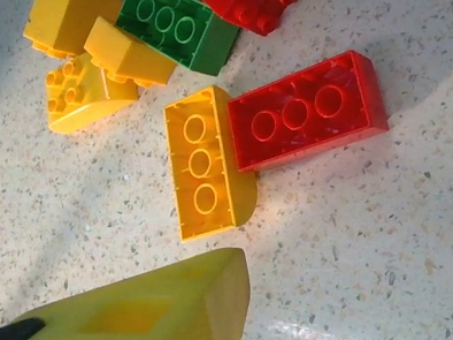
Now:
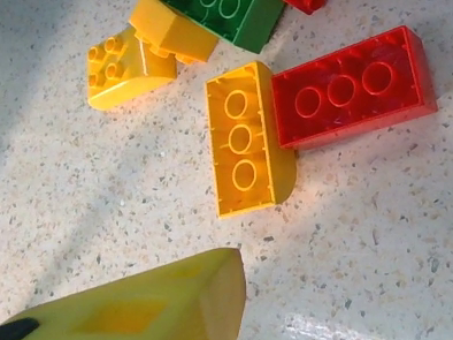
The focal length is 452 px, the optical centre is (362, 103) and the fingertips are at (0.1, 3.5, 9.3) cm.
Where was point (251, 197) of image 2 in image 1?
[213, 220]
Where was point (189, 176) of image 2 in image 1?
[153, 199]
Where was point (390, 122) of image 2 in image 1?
[345, 142]
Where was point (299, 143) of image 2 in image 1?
[258, 166]
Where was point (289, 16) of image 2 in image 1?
[245, 37]
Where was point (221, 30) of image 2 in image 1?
[177, 55]
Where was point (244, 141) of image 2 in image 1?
[204, 165]
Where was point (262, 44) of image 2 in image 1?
[220, 66]
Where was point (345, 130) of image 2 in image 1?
[302, 152]
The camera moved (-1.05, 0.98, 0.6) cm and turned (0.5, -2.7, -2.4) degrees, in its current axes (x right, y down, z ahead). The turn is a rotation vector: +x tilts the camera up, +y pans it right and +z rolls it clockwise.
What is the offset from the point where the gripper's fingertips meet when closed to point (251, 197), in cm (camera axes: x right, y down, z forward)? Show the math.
Same point in image 1: (213, 220)
Lens distortion: small
With the camera's turn undone = (213, 220) rotated by (-0.5, 2.7, 2.4) degrees = (231, 217)
Disparity in x = 231 - 251 = -20 px
Pixels from centre = 231 - 362 = -131 px
Depth = (focal length * move right - pixels from centre * move ahead) / disparity = (452 * (-1.05) - (-131) * 0.6) / (-20) = (-474.6 - (-78.6)) / (-20) = -396 / (-20) = 19.8 cm
Right of the camera = (x - centre x) * depth / focal length = (251 - 362) * 19.8 / 452 = -4.9 cm
Down from the camera = (y - centre y) * depth / focal length = (197 - 103) * 19.8 / 452 = 4.1 cm
Offset = (right, down, depth) - fingertips = (-4.9, 4.1, 19.8) - (0.1, 3.5, 9.3) = (-5.0, 0.6, 10.5) cm
Would closing now pinch that exact spot? no
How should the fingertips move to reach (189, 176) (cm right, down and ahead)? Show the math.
Same point in image 1: (153, 199)
Lens distortion: small
With the camera's turn undone = (153, 199) rotated by (-0.5, 2.7, 2.4) degrees = (174, 193)
Disparity in y = 193 - 176 = 17 px
Pixels from centre = 193 - 103 = 90 px
Depth = (focal length * move down - pixels from centre * move ahead) / disparity = (452 * 0.98 - 90 * 0.6) / 17 = (442.96 - 54) / 17 = 388.96 / 17 = 22.9 cm
Right of the camera = (x - centre x) * depth / focal length = (189 - 362) * 22.9 / 452 = -8.8 cm
Down from the camera = (y - centre y) * depth / focal length = (176 - 103) * 22.9 / 452 = 3.7 cm
Offset = (right, down, depth) - fingertips = (-8.8, 3.7, 22.9) - (0.1, 3.5, 9.3) = (-8.9, 0.2, 13.6) cm
Would closing now pinch that exact spot? no
